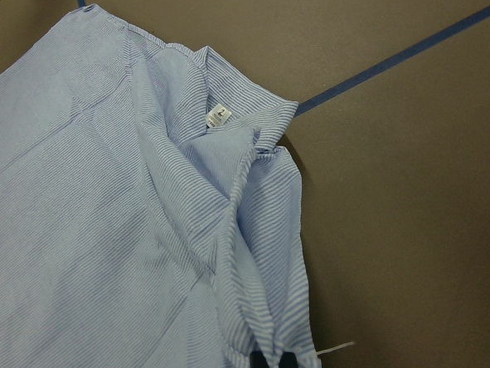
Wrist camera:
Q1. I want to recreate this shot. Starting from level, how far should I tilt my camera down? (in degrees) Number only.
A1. 65

